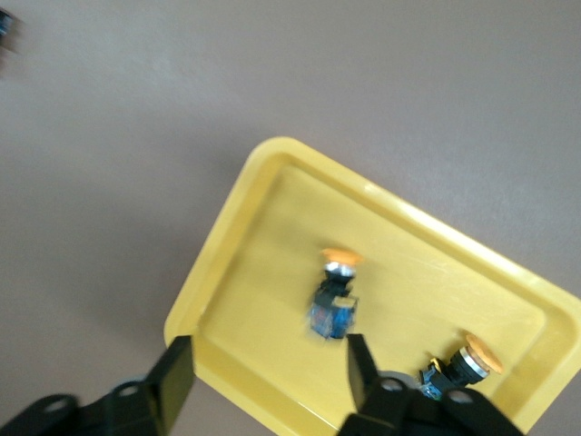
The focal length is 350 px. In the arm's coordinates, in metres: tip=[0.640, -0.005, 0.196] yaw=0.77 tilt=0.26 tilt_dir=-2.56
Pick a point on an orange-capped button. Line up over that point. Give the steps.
Orange-capped button: at (333, 295)
Where the gripper would land: (328, 268)
Error right in the picture ~ 0.007 m
Error up in the picture ~ -0.023 m
Picture right, in the arm's axes = (cos(yaw), sin(yaw)) = (cos(0.77), sin(0.77)) = (0.718, 0.696)
Picture up, in the arm's axes = (-sin(yaw), cos(yaw)) = (-0.696, 0.718)
Move = error right * picture right + error up * picture up = 0.007 * (0.718, 0.696) + (-0.023) * (-0.696, 0.718) = (0.021, -0.012) m
New position = tip + move = (0.640, -0.005) + (0.021, -0.012) = (0.661, -0.017) m
Distance to move = sqrt(0.021**2 + (-0.012)**2) = 0.024 m
Lined up before the move (within 0.02 m)? 0.024 >= 0.02, so no
